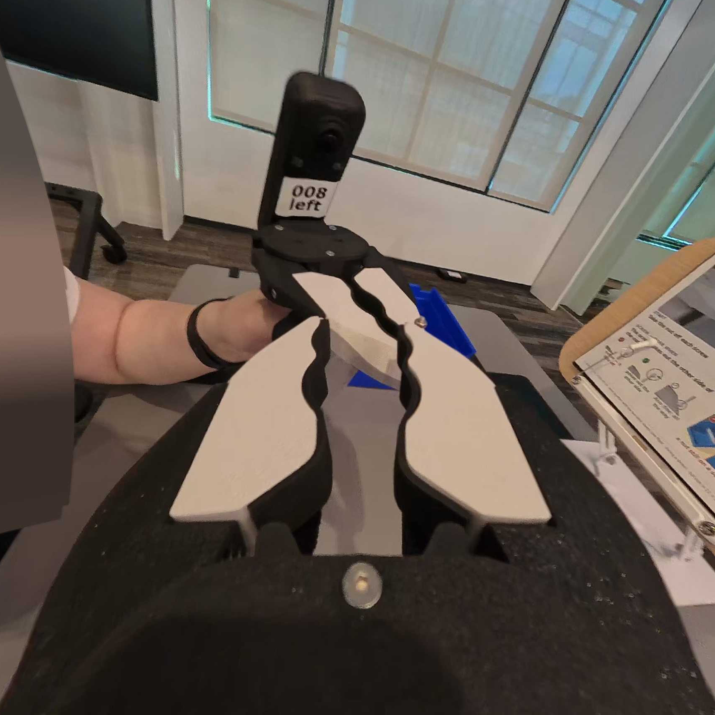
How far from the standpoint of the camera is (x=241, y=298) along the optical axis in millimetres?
279

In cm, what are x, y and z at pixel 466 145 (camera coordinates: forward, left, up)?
(271.2, -88.9, 174.6)

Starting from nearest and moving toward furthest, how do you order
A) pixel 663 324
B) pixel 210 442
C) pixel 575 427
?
pixel 210 442 → pixel 663 324 → pixel 575 427

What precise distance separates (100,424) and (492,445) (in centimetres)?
44.9

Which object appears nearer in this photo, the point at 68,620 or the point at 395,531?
the point at 68,620

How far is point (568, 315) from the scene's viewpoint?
129.56 inches

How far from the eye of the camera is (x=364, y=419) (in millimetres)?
489

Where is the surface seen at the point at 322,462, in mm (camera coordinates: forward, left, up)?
(73, 8, -23)

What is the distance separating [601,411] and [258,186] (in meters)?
2.83

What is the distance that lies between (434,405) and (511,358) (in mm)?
717

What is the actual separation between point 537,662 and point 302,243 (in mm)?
210

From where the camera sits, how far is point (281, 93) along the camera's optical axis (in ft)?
7.64

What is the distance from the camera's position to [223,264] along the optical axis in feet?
7.61

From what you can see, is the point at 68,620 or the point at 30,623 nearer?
the point at 68,620

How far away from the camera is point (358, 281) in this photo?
20.0cm

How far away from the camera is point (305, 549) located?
33.1cm

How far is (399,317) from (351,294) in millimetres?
30

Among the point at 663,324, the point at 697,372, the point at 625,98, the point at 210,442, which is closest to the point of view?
the point at 210,442

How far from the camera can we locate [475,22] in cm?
225.4

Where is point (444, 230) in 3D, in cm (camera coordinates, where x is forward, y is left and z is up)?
(304.3, -79.7, 117.1)

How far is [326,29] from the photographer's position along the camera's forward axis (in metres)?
2.17

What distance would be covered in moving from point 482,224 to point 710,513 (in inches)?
125.63
